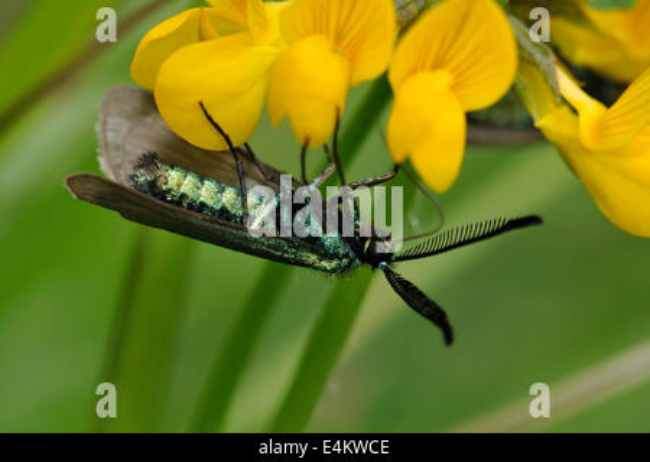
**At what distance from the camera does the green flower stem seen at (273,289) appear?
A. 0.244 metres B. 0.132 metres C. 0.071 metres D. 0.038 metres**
C

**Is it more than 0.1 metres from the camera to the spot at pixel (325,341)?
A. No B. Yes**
A

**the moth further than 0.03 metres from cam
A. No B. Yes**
B

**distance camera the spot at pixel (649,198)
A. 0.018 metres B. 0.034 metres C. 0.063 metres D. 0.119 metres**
C

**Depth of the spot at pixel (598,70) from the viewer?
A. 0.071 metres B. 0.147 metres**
A

